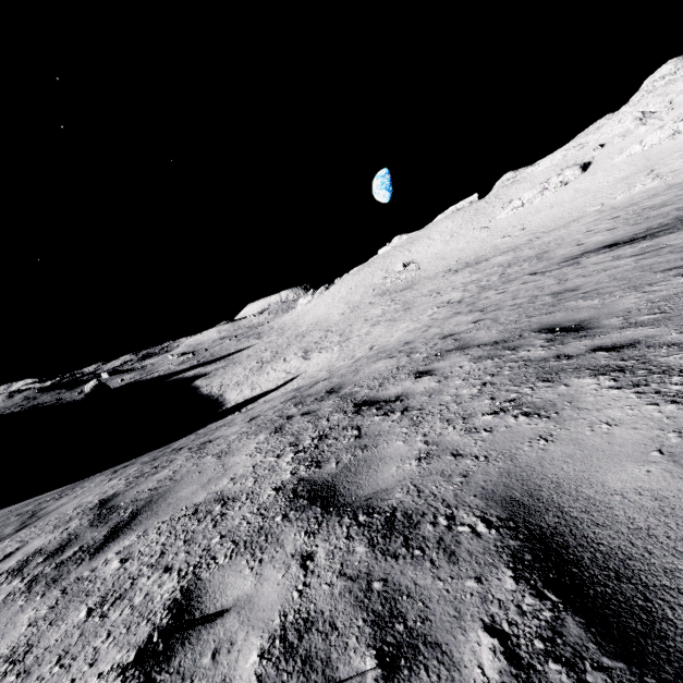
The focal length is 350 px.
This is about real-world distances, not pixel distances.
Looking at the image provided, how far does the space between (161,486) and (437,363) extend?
4.33 metres

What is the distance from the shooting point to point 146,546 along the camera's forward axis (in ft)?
9.81

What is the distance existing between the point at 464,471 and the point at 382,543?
29.2 inches

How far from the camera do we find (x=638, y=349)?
3.11 meters

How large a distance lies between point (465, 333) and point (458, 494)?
5662mm

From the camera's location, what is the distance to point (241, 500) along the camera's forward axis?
3.15m

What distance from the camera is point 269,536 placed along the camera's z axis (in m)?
2.35

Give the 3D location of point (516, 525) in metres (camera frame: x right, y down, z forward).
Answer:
(0.85, 0.89, 1.68)

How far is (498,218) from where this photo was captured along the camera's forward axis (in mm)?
56634

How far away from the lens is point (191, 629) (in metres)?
1.78

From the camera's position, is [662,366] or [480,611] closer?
[480,611]

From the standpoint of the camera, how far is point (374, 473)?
8.79ft

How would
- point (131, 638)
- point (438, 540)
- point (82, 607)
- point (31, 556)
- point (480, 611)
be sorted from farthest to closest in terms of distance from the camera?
1. point (31, 556)
2. point (82, 607)
3. point (131, 638)
4. point (438, 540)
5. point (480, 611)

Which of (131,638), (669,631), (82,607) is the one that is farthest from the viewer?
(82,607)

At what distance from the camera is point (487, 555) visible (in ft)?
5.16

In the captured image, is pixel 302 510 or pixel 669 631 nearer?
pixel 669 631

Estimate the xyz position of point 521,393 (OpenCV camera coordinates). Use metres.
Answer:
(1.60, 0.47, 3.09)

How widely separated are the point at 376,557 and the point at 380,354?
8707 mm

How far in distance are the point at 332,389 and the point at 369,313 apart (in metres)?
39.1

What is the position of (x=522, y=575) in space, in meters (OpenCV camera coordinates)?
(0.74, 0.95, 1.41)

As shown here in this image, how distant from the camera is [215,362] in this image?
3000 inches

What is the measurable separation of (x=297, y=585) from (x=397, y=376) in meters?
4.26

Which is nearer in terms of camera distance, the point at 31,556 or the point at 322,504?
the point at 322,504
